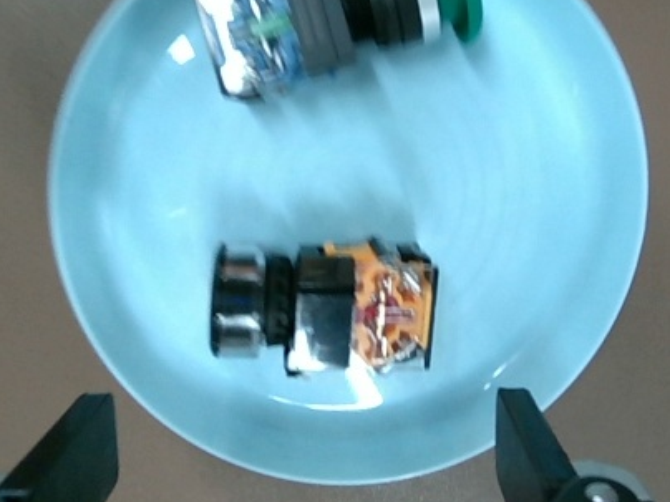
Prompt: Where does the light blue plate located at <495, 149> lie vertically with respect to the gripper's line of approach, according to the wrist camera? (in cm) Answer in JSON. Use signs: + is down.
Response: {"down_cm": -6.1}

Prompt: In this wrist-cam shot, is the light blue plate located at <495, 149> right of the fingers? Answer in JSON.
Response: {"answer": true}

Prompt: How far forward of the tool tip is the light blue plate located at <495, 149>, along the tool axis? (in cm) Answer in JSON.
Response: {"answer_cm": 5.6}

